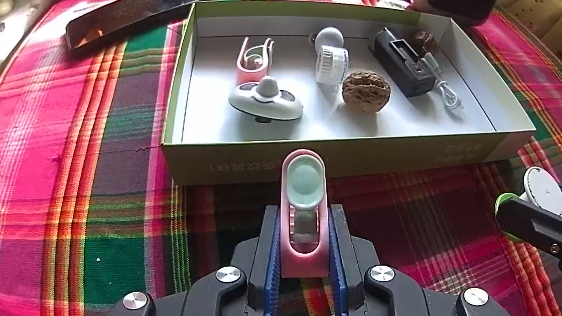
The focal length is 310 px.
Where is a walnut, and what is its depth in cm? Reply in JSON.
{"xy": [366, 89], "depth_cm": 19.0}
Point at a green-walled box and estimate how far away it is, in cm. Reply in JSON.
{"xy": [352, 153], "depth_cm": 15.2}
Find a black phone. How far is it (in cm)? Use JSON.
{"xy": [141, 11], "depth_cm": 25.0}
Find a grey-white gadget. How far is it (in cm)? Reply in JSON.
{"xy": [265, 101], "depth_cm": 17.1}
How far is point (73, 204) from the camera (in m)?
0.138
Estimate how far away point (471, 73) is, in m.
0.244
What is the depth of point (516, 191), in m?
0.184
